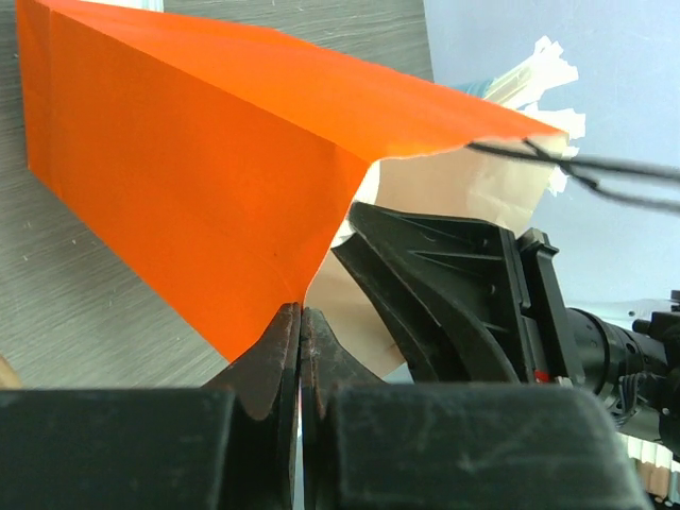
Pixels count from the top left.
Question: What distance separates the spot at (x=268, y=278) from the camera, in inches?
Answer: 6.0 in

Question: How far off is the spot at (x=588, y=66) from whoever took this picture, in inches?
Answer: 25.4 in

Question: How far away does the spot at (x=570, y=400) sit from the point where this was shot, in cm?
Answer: 3.6 cm

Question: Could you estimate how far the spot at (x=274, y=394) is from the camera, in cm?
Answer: 7.4 cm

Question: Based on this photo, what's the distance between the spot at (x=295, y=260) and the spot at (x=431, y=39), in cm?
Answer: 70.2 cm

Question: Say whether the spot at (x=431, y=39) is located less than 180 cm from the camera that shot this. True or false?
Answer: true

